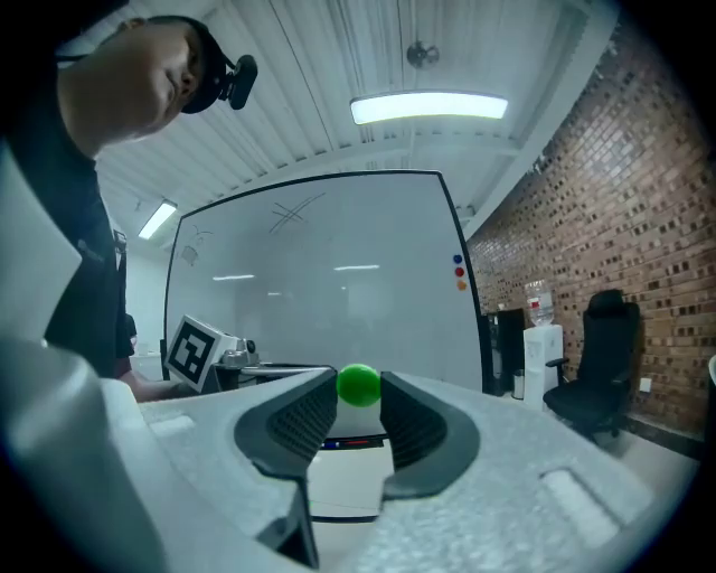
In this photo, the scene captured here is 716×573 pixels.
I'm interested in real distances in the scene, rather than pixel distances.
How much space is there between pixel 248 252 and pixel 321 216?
27.2cm

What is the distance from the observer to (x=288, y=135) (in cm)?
124.1

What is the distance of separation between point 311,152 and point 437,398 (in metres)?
2.137

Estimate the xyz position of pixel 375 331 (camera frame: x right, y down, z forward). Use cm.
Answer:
(4.5, 12.4, 45.1)

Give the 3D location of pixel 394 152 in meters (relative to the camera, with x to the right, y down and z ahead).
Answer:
(0.352, -1.335, 1.405)

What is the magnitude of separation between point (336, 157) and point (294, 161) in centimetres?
49.2

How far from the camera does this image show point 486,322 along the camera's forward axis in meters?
0.449

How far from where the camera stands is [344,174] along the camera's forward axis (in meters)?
0.554

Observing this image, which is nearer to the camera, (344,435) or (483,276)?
(344,435)

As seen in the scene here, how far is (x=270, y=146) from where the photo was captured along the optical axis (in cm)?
130.0

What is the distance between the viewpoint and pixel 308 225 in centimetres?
51.6

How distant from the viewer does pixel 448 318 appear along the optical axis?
1.497ft

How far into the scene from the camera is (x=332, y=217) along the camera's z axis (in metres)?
0.520

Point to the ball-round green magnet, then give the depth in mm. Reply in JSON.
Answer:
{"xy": [358, 383], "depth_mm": 97}

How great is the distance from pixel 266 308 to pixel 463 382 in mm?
629

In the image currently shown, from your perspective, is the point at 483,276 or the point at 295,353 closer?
the point at 295,353

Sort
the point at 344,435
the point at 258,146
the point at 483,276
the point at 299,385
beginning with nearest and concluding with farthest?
the point at 299,385
the point at 344,435
the point at 258,146
the point at 483,276

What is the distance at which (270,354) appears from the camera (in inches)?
17.26
